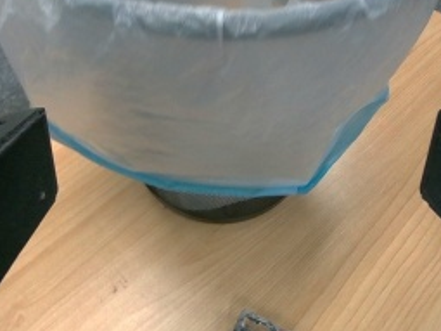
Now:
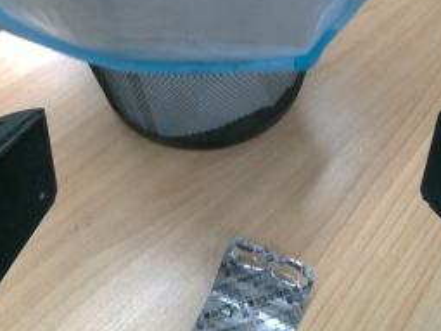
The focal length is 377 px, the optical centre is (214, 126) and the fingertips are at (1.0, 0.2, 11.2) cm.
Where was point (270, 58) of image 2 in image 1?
[277, 187]
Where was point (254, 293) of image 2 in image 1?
out of view
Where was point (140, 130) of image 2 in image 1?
[167, 203]
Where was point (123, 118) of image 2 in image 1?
[153, 192]
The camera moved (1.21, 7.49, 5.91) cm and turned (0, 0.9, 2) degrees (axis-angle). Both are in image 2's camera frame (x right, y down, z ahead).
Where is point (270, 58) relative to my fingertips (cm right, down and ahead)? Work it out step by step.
In image 1: (277, 187)
Lens distortion: small
Corrected for the turn = (277, 187) rotated by (0, -0.9, -2) degrees = (273, 185)
Parallax in y = 185 - 58 = 127 px
Pixels from centre = 185 - 126 = 59 px
Depth = (focal length · move down - pixels from centre · move ahead) / parallax = (377 · 7.49 - 59 · 5.91) / 127 = (2823.73 - 348.69) / 127 = 2475.04 / 127 = 19.5 cm
Right of the camera = (x - centre x) · depth / focal length = (270 - 214) · 19.5 / 377 = 2.9 cm
Down from the camera = (y - centre y) · depth / focal length = (58 - 126) · 19.5 / 377 = -3.5 cm
From the fingertips = (right, down, depth) - fingertips = (2.9, -3.5, 19.5) - (1.0, 0.2, 11.2) = (1.9, -3.7, 8.3) cm
Would the fingertips close on that exact spot? no
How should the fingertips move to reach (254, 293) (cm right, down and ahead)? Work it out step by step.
In image 1: out of view, so can't triangulate
Depth ≈ 23.8 cm
Right of the camera = (x - centre x) · depth / focal length = (254 - 214) · 23.8 / 377 = 2.5 cm
Down from the camera = (y - centre y) · depth / focal length = (293 - 126) · 23.8 / 377 = 10.5 cm
From the fingertips = (right, down, depth) - fingertips = (2.5, 10.5, 23.8) - (1.0, 0.2, 11.2) = (1.5, 10.3, 12.6) cm
Would the fingertips close on that exact spot? no
